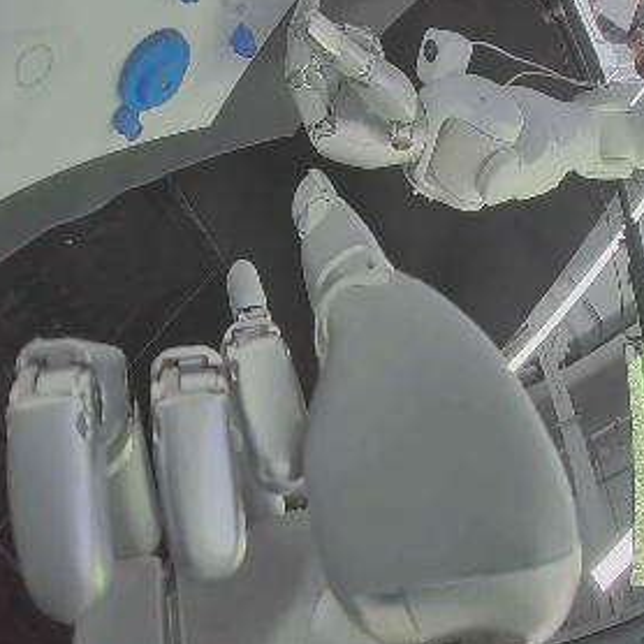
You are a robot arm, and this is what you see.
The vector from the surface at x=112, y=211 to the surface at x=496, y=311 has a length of 1348 mm.
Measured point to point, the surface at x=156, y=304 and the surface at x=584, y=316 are 3410 mm apart.
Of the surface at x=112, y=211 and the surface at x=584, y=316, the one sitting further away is the surface at x=584, y=316.
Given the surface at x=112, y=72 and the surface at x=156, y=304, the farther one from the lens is the surface at x=156, y=304.
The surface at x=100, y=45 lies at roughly 140 mm from the camera.
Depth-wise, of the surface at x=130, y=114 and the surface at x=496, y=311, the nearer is the surface at x=130, y=114.
